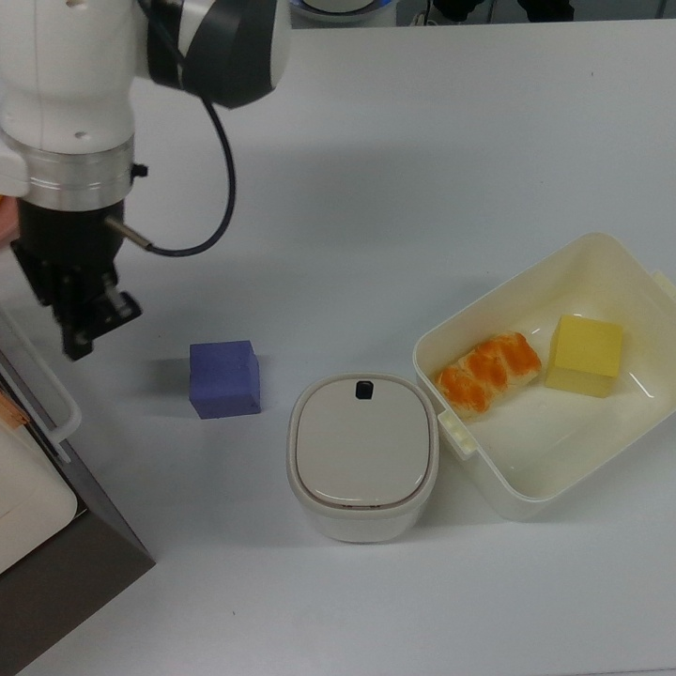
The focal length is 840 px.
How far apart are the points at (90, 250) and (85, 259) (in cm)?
1.0
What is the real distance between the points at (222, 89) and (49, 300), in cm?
23.2
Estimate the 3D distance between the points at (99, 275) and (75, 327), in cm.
7.4
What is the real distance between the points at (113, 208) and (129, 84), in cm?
10.3
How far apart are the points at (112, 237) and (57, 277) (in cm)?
7.6
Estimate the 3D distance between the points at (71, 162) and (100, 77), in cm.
6.3
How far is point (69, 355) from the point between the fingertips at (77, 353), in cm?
1.4
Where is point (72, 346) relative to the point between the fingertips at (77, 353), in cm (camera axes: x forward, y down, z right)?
-2.0, -0.6, 0.4
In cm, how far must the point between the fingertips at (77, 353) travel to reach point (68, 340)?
2.8
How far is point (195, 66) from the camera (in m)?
0.580
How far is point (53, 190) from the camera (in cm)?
56.1
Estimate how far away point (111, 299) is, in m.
0.646
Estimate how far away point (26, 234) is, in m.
0.606
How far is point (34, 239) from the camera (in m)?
0.604
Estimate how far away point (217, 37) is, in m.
0.566
